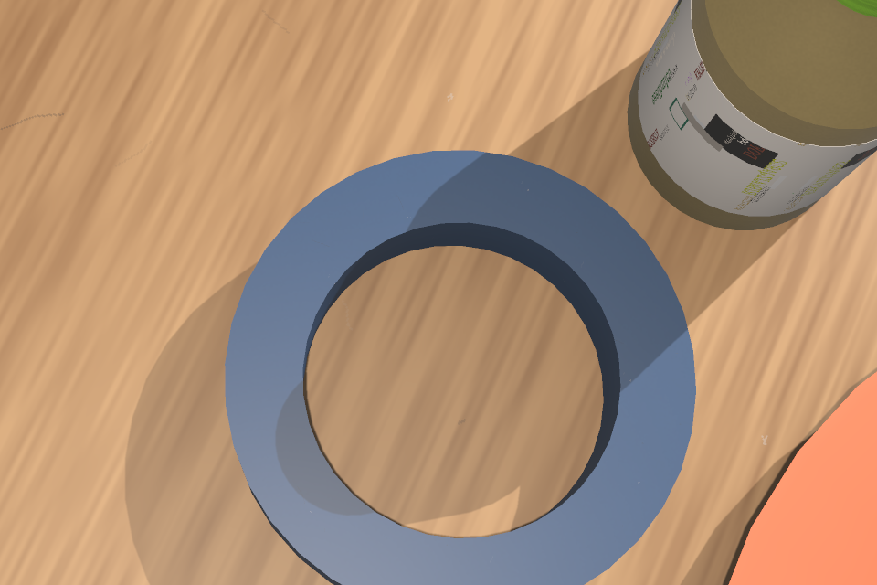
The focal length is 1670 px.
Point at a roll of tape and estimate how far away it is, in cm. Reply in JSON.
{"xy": [523, 232], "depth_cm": 40.6}
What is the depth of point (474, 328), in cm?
42.5
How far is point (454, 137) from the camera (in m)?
0.43
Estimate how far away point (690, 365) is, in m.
0.40
